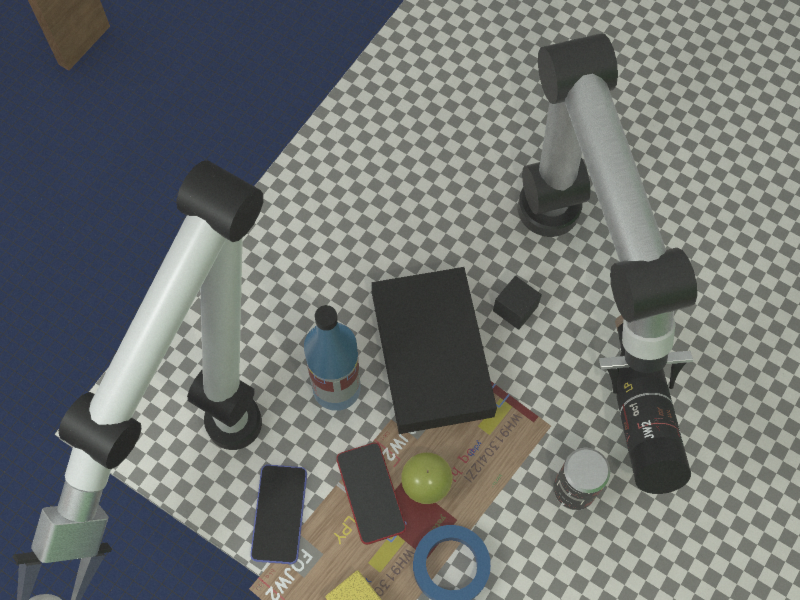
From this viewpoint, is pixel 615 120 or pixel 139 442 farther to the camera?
pixel 139 442

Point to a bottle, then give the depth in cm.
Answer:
(651,429), 150.0 cm

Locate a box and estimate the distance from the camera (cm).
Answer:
[433,350], 169.4 cm

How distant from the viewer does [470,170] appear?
6.159 feet

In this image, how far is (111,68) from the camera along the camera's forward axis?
3.008 meters

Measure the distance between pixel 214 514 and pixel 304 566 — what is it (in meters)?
0.158

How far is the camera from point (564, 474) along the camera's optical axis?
61.05 inches

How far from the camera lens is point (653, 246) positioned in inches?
55.97

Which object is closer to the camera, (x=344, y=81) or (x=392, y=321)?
(x=392, y=321)

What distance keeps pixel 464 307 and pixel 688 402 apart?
0.383 m

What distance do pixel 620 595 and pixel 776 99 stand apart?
0.928m

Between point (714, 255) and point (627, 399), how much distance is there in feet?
1.287

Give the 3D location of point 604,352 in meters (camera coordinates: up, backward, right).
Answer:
(-0.084, -1.747, 0.328)

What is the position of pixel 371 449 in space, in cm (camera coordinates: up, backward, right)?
(-23.0, -167.3, -4.4)

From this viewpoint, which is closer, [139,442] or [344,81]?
[139,442]

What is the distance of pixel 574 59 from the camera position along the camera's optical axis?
1.476m

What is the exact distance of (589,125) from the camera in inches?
57.81

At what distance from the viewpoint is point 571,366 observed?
1.738 m

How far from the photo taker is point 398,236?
5.993 feet
